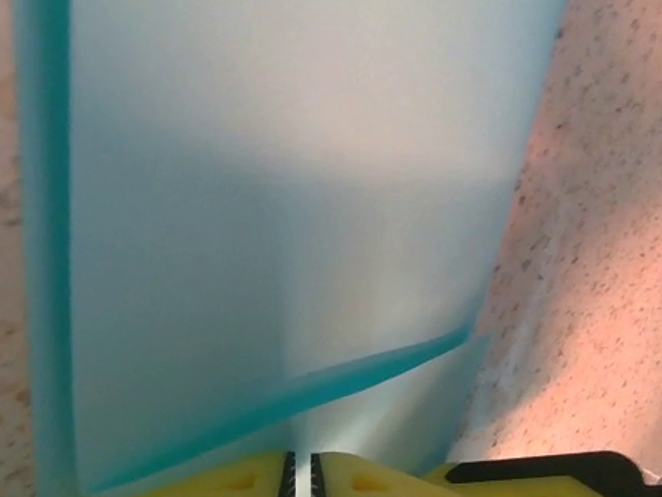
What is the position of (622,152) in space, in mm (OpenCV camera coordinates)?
(82, -27, 171)

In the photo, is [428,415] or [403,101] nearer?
[403,101]

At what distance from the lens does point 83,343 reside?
0.217ft

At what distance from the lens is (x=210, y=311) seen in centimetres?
7.8

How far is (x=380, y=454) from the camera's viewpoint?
12.4cm

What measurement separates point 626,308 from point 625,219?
54 millimetres

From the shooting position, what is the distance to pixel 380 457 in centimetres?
12.4

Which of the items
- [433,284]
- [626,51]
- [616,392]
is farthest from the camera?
[616,392]

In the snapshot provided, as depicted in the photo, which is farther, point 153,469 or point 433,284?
point 433,284

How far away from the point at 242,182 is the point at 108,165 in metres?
0.02

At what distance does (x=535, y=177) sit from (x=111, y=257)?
0.336 ft

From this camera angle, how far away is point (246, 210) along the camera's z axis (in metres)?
0.08

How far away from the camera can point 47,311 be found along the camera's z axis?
0.06 meters

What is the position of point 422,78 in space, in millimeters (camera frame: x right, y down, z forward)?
(14, -27, 94)

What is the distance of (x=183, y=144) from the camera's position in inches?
2.65

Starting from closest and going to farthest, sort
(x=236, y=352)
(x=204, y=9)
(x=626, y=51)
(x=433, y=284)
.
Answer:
(x=204, y=9)
(x=236, y=352)
(x=433, y=284)
(x=626, y=51)

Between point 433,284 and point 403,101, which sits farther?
point 433,284

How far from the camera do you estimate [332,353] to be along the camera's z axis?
3.97 inches

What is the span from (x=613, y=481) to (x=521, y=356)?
0.172ft

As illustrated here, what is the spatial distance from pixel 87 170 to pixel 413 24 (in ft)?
0.18

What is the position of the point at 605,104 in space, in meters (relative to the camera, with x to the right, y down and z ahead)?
(0.069, -0.036, 0.151)

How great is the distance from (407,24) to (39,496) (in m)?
0.08

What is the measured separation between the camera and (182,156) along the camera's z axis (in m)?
0.07
